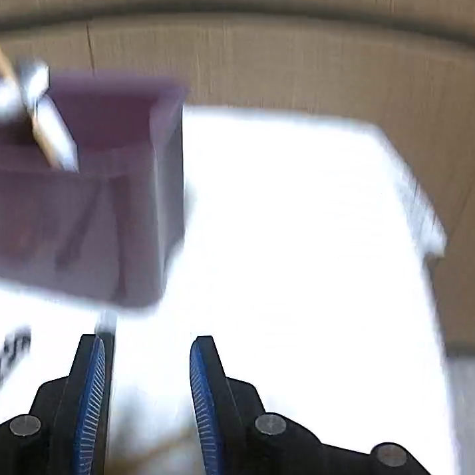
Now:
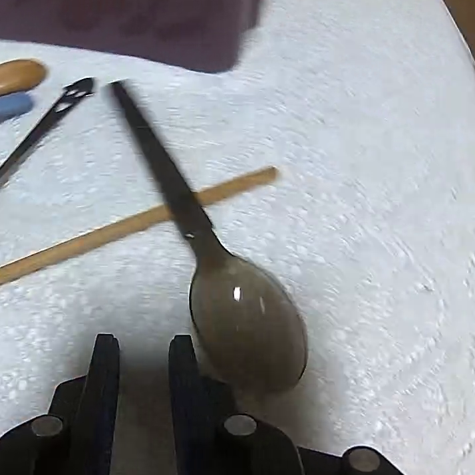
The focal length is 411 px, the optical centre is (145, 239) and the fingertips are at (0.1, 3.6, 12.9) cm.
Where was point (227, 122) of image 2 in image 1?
[162, 360]
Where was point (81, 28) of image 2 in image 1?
[16, 258]
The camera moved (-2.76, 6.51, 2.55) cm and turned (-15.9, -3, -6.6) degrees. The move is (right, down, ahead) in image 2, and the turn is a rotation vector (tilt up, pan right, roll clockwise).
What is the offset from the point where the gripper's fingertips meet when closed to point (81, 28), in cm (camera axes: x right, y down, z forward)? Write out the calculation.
In image 1: (16, 258)
Lens distortion: too large to triangulate
Depth ≈ 21.8 cm
Right of the camera ≈ -3.8 cm
Down from the camera ≈ -12.4 cm
Offset = (right, down, depth) − fingertips = (-3.8, -12.4, 21.8) − (0.1, 3.6, 12.9) = (-3.9, -16.0, 8.9) cm
Would the fingertips close on that exact spot? no
